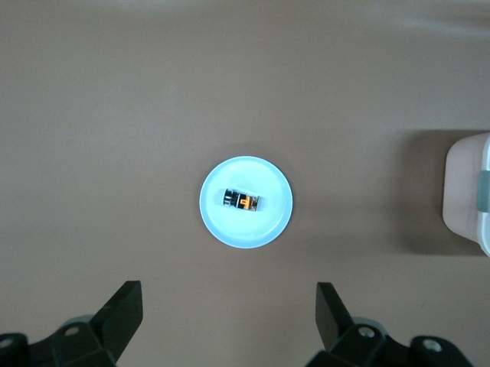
1. Any idea how wide the blue plate at (240, 228) is?
Approximately 18.5 centimetres.
